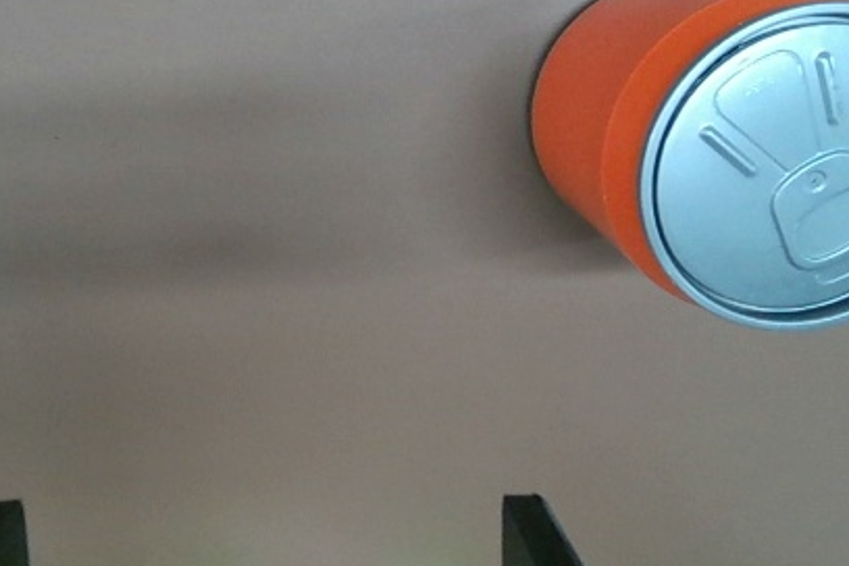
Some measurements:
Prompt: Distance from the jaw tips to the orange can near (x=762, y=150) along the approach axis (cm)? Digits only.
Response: 23.0

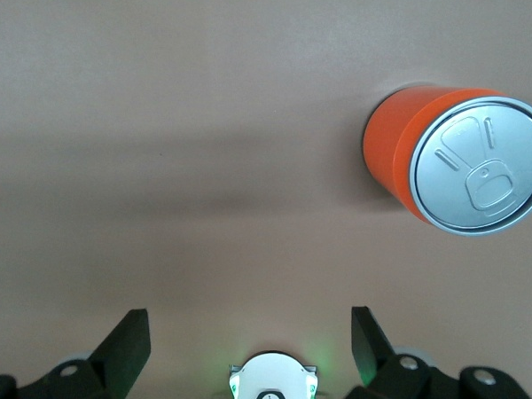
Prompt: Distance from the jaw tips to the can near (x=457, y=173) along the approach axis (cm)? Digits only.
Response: 23.3

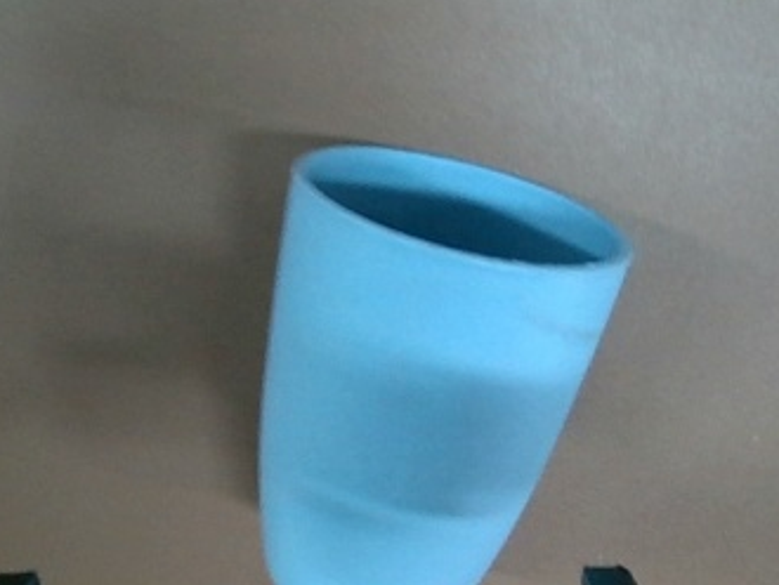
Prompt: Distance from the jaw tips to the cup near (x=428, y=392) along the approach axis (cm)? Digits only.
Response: 2.1

